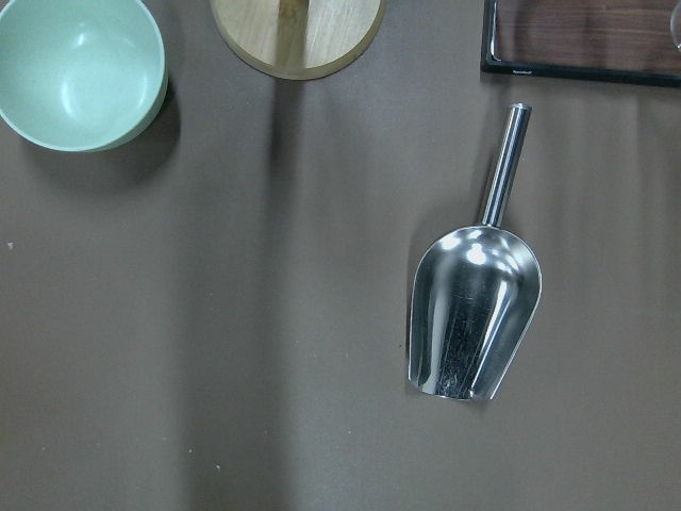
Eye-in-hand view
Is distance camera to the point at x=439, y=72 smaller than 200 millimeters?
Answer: no
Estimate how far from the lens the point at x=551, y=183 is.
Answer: About 422 millimeters from the camera.
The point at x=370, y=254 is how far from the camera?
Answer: 418 millimeters, roughly.
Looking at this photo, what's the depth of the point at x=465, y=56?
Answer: Roughly 425 millimeters.
